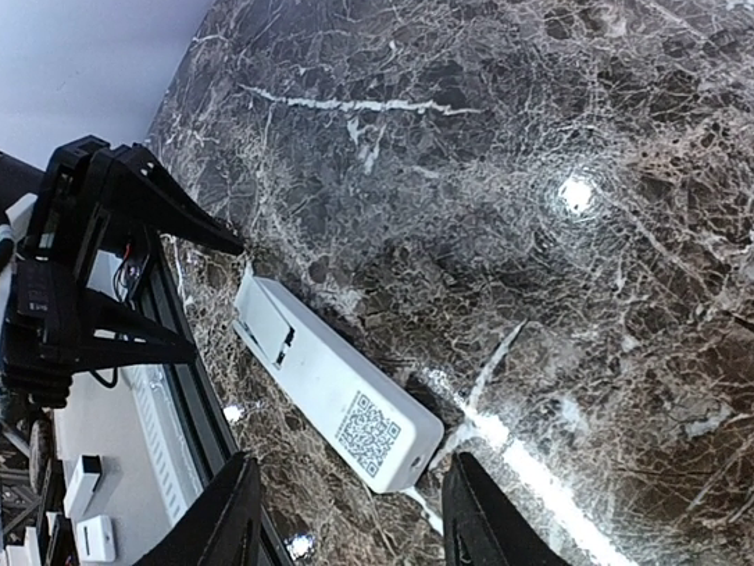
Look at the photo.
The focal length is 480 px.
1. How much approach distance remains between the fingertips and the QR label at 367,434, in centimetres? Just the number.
6.4
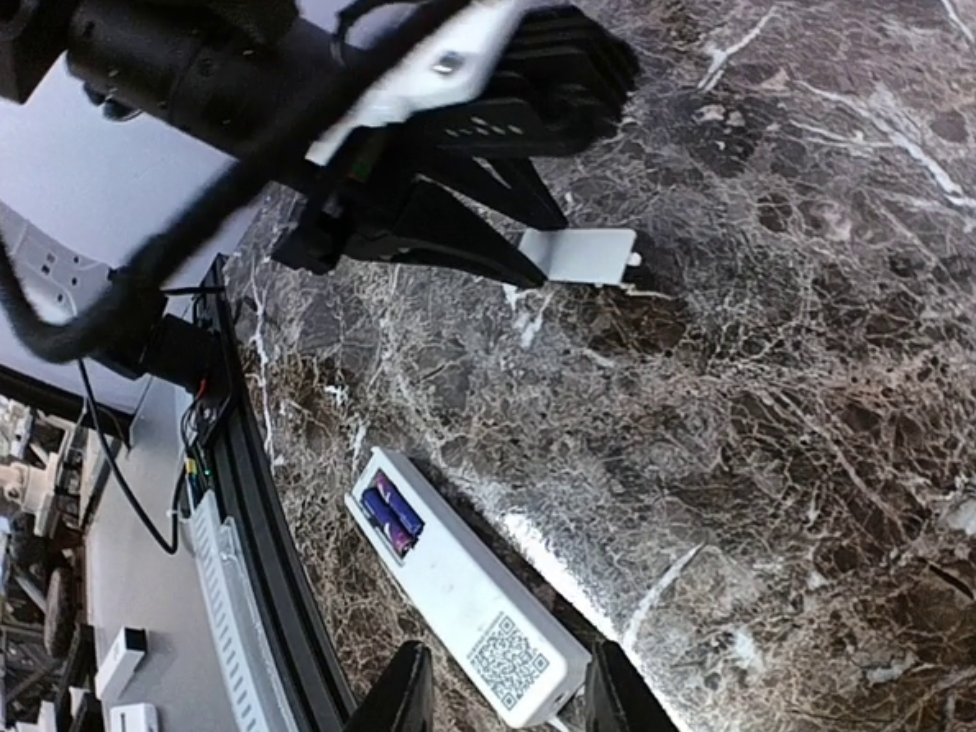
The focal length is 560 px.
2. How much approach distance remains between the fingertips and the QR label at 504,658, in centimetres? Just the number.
6.0
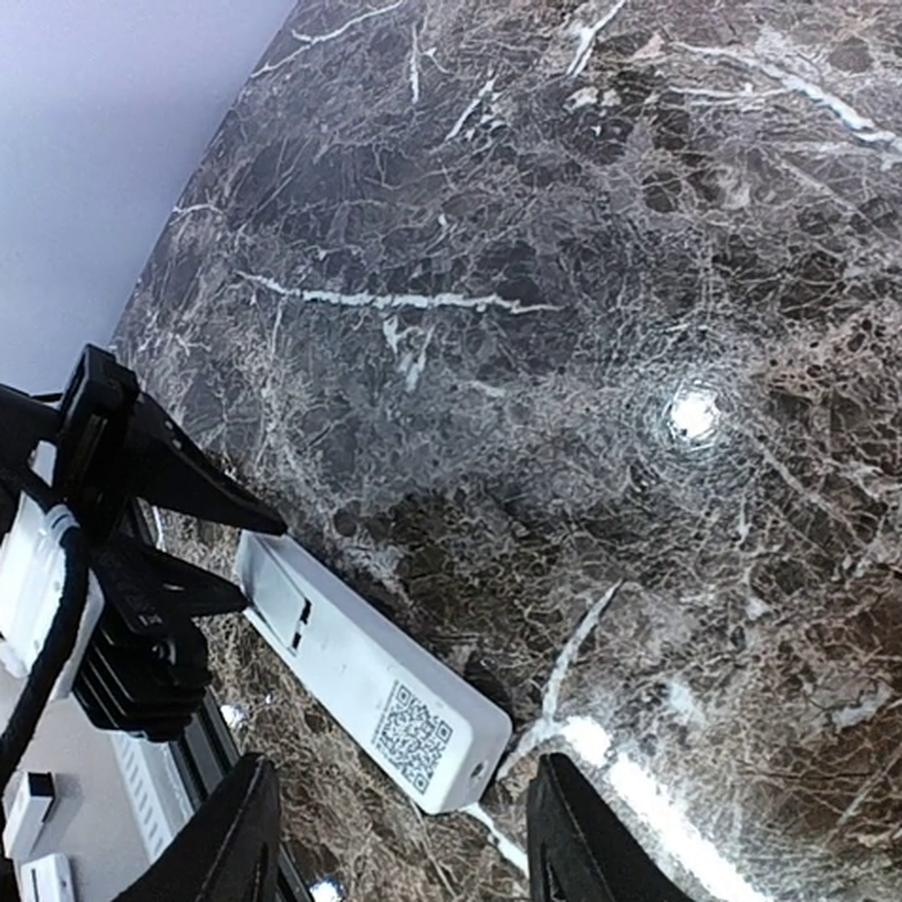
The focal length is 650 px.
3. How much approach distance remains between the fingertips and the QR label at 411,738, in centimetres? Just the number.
6.7
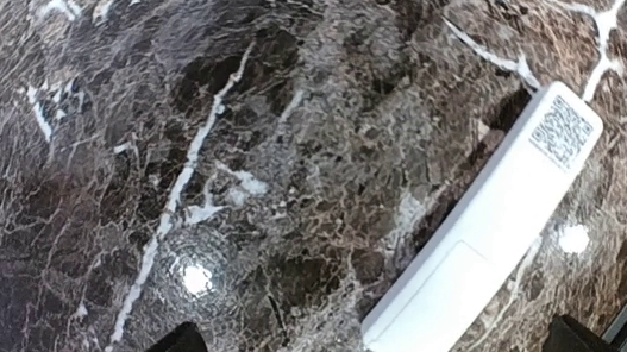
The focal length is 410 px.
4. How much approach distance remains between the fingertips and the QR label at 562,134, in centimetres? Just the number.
9.5
